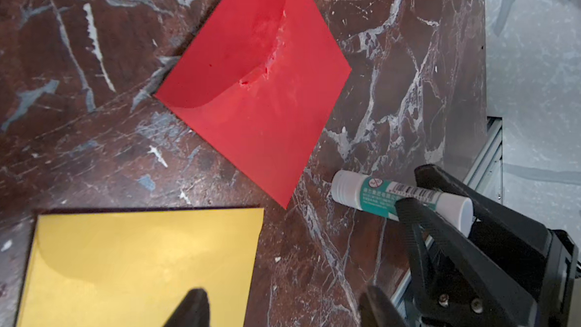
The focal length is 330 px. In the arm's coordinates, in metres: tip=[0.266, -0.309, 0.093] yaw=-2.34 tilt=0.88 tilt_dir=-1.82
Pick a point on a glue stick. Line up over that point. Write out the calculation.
Glue stick: at (370, 191)
Spot straight below the gripper: (158, 227)
Offset right in the picture ≈ 0.134 m
Offset up in the picture ≈ -0.006 m, ignoring height (the point only appears above the landing spot because of the viewpoint)
Picture right, in the arm's axes = (cos(yaw), sin(yaw)) = (cos(-2.34), sin(-2.34)) = (-0.696, -0.718)
Picture up, in the arm's axes = (-sin(yaw), cos(yaw)) = (0.718, -0.696)
Move = offset right * picture right + offset up * picture up = 0.134 * (-0.696, -0.718) + (-0.006) * (0.718, -0.696) = (-0.098, -0.092) m
Goal = tip + move = (0.266, -0.309) + (-0.098, -0.092) = (0.168, -0.401) m
Length of the move = sqrt((-0.098)^2 + (-0.092)^2) = 0.134 m
Lined up before the move (within 0.02 m)? 0.134 >= 0.02, so no
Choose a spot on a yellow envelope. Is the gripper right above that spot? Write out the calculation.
Yellow envelope: at (132, 282)
Spot straight below the gripper: (158, 227)
Offset right in the picture ≈ -0.012 m
Offset up in the picture ≈ -0.020 m
Picture right, in the arm's axes = (cos(yaw), sin(yaw)) = (cos(-2.34), sin(-2.34)) = (-0.696, -0.718)
Picture up, in the arm's axes = (-sin(yaw), cos(yaw)) = (0.718, -0.696)
Move = offset right * picture right + offset up * picture up = -0.012 * (-0.696, -0.718) + (-0.020) * (0.718, -0.696) = (-0.006, 0.023) m
Goal = tip + move = (0.266, -0.309) + (-0.006, 0.023) = (0.260, -0.286) m
Length of the move = sqrt((-0.006)^2 + 0.023^2) = 0.024 m
Lined up (within 0.02 m)? 0.024 >= 0.02, so no
